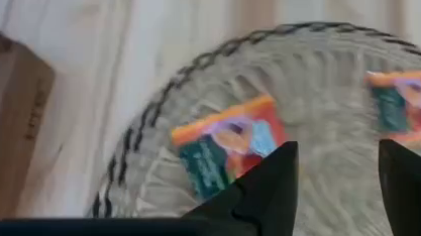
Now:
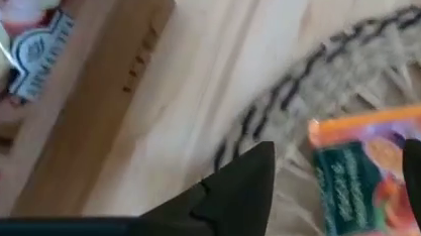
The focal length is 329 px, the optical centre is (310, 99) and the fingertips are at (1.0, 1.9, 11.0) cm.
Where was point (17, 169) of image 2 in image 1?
out of view
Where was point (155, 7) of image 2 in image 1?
[40, 78]
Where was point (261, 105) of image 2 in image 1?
[136, 127]
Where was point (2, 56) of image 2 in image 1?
out of view
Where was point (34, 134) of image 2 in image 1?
out of view
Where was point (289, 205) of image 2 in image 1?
[168, 187]
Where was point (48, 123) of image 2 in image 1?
out of view
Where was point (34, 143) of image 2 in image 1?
out of view
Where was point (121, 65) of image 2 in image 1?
[22, 121]
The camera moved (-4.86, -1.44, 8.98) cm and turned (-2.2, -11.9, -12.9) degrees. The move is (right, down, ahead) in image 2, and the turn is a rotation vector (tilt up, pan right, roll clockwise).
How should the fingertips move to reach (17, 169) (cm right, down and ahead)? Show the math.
Same point in image 1: out of view, so can't triangulate
Estimated depth ≈ 10.3 cm
Right of the camera = (x - centre x) * depth / focal length = (17 - 310) * 10.3 / 329 = -9.2 cm
Down from the camera = (y - centre y) * depth / focal length = (169 - 99) * 10.3 / 329 = 2.2 cm
Offset = (right, down, depth) - fingertips = (-9.2, 2.2, 10.3) - (1.0, 1.9, 11.0) = (-10.2, 0.3, -0.7) cm
Between the fingers? no
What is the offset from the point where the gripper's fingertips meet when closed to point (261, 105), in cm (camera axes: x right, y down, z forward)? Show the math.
Same point in image 1: (136, 127)
Lens distortion: small
With the camera's turn undone = (136, 127) rotated by (2.2, 11.9, 12.9) degrees = (215, 84)
Shift in x = 215 - 261 = -46 px
Pixels from centre = 215 - 310 = -95 px
Depth = (focal length * move right - pixels from centre * move ahead) / shift = (329 * (-4.86) - (-95) * 8.98) / (-46) = (-1598.94 - (-853.1)) / (-46) = -745.84 / (-46) = 16.2 cm
Right of the camera = (x - centre x) * depth / focal length = (261 - 310) * 16.2 / 329 = -2.4 cm
Down from the camera = (y - centre y) * depth / focal length = (105 - 99) * 16.2 / 329 = 0.3 cm
Offset = (right, down, depth) - fingertips = (-2.4, 0.3, 16.2) - (1.0, 1.9, 11.0) = (-3.4, -1.6, 5.2) cm
Between the fingers? no
